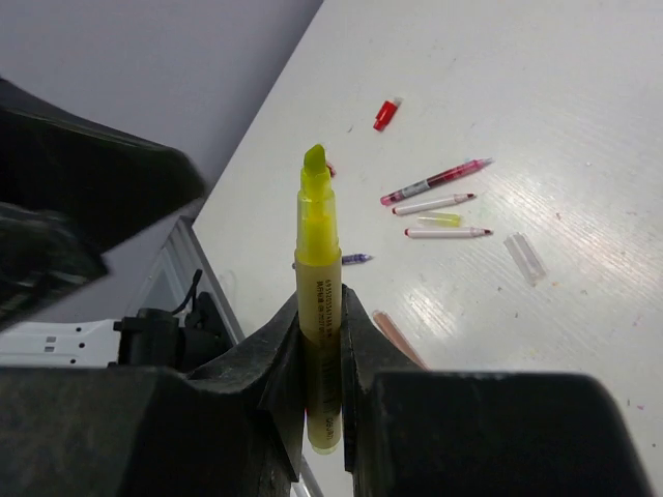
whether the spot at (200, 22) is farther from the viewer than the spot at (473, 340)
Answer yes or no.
Yes.
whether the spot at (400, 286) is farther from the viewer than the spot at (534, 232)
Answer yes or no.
Yes.
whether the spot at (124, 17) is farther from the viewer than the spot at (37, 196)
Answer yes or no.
Yes.
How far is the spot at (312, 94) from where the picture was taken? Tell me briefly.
I'd say 58.7cm.
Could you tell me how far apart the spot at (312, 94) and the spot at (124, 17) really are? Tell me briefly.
My estimate is 27.4cm.
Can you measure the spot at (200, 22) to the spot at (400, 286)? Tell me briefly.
It comes to 49.8cm.
